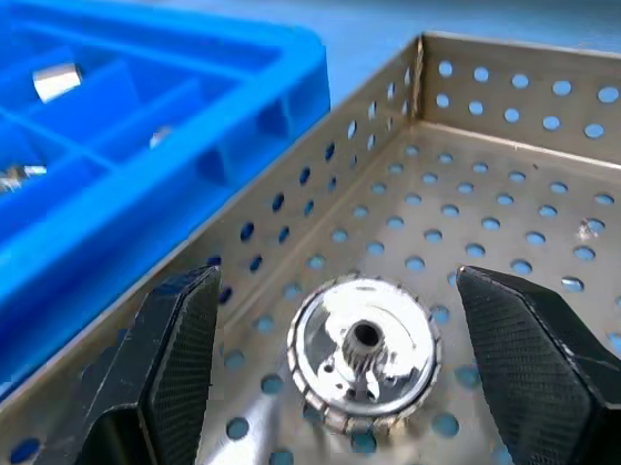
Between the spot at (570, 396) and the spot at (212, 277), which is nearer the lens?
The spot at (570, 396)
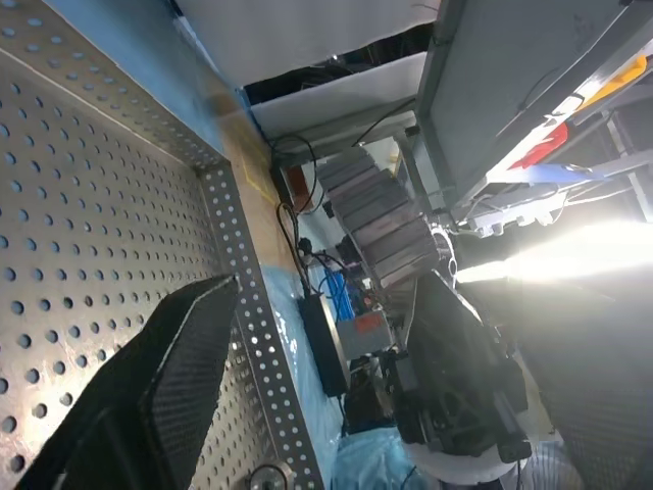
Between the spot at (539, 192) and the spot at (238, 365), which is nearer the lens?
The spot at (238, 365)
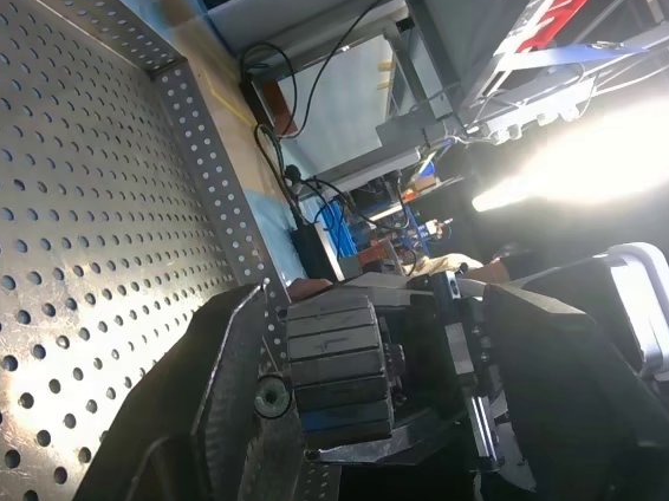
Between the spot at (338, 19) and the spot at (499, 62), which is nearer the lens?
The spot at (499, 62)
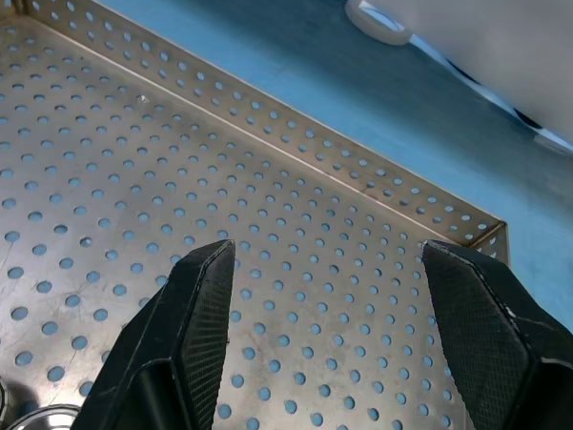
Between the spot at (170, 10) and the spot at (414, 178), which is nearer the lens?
The spot at (414, 178)
